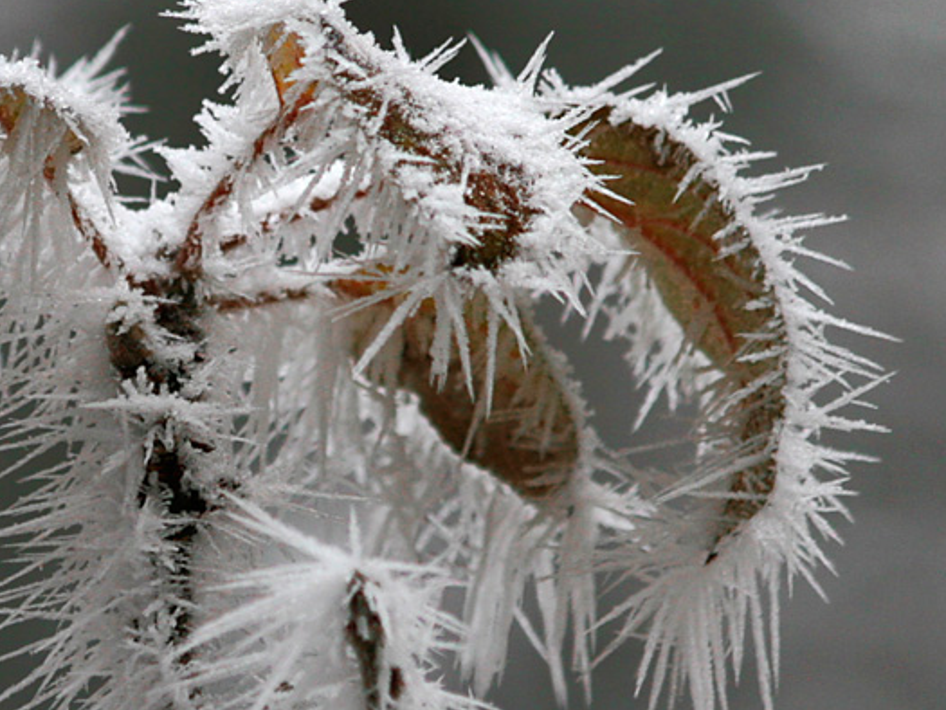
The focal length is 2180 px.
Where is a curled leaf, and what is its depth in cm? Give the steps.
Position in the image: (700, 289)
Edges: (620, 105), (772, 491)
Size in pixels = √((772 - 620)² + (491 - 105)²) = 415 px
Actual size ≈ 2.4 cm
Depth = focal length · actual size / size in pixels = 2180 · 2.4 / 415 = 12.6 cm
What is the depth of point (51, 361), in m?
0.13
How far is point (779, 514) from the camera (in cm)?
12.6
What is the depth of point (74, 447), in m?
0.13
